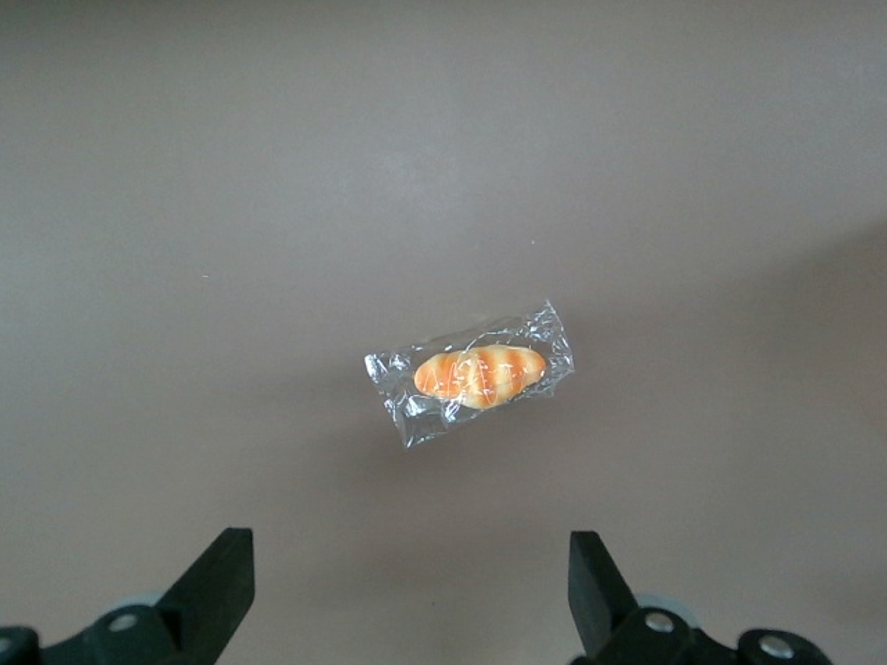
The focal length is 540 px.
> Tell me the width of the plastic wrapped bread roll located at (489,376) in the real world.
~0.060 meters.
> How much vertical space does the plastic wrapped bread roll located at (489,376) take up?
~0.042 meters.
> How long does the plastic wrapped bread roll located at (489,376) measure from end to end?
~0.130 meters.
